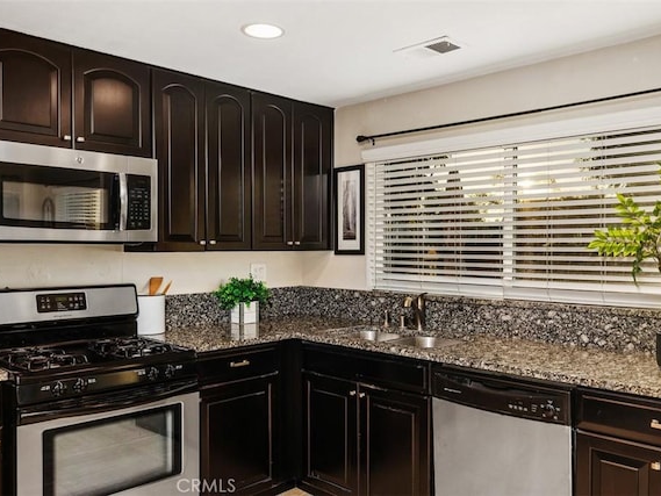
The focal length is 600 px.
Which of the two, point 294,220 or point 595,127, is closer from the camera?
point 595,127

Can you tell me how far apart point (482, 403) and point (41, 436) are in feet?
5.76

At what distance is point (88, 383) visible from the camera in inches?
95.1

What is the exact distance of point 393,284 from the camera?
3.70 m

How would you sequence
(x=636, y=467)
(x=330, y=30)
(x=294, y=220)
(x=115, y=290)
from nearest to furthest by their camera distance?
(x=636, y=467) < (x=330, y=30) < (x=115, y=290) < (x=294, y=220)

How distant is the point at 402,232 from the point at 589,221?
1.14 meters

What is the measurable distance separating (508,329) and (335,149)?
1.66 meters

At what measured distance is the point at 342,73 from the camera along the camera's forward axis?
3.18 meters

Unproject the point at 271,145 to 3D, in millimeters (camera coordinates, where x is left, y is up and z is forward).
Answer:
(358, 618, 3611)

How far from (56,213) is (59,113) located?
0.45 meters

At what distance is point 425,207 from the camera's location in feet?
11.6

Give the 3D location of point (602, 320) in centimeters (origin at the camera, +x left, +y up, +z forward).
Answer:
(-126, -33, 275)

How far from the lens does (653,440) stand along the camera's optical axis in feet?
6.70

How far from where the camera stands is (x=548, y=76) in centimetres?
296

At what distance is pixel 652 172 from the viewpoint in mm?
2633

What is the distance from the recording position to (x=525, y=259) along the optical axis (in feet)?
10.1

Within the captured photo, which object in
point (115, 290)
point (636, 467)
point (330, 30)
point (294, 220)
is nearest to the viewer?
point (636, 467)

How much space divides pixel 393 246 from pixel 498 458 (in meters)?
1.56

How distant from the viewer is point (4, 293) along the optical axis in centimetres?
278

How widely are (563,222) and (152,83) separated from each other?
217cm

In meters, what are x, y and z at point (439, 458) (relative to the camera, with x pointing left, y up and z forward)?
(-0.49, -0.94, 2.66)

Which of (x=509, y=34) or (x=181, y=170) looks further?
(x=181, y=170)

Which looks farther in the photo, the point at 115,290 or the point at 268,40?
the point at 115,290
